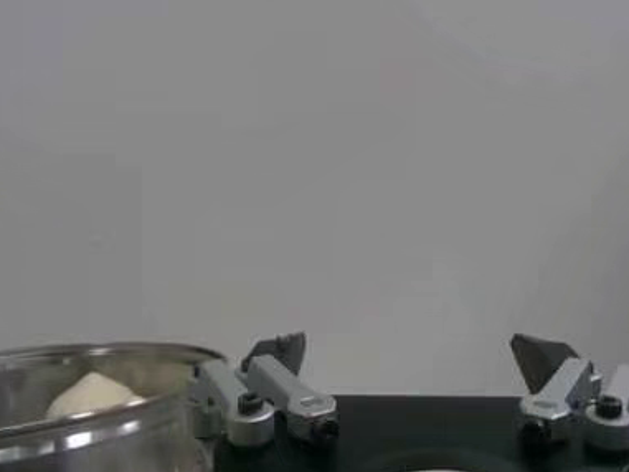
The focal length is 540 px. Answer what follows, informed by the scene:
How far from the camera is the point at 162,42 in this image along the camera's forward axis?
29.23 inches

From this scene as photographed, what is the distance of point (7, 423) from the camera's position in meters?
0.551

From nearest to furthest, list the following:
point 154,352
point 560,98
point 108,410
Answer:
point 108,410 < point 154,352 < point 560,98

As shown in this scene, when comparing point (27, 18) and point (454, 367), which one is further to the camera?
point (27, 18)

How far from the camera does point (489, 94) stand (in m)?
0.697

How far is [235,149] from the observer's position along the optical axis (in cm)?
72.8

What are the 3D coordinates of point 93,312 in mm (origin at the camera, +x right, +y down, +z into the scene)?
(-280, 98, 739)

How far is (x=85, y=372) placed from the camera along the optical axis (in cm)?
55.5

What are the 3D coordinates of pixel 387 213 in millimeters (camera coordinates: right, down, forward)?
(97, -29, 706)

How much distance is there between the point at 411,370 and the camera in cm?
69.8

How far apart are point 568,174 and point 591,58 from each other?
16.3cm

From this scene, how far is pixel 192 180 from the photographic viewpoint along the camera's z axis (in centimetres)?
73.2

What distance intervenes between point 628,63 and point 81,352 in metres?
0.745

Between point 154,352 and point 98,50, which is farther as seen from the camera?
point 98,50

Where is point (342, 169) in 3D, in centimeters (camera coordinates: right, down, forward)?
(3.9, -8.8, 71.3)

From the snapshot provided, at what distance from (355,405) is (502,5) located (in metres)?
0.686

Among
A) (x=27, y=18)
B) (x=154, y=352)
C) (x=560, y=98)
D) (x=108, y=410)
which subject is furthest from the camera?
(x=27, y=18)

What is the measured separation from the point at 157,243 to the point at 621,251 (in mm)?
613

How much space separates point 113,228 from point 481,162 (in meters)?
0.490

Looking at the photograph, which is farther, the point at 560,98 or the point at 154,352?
the point at 560,98

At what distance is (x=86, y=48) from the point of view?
0.753m

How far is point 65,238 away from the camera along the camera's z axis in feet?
2.448

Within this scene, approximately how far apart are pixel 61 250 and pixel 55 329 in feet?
0.333
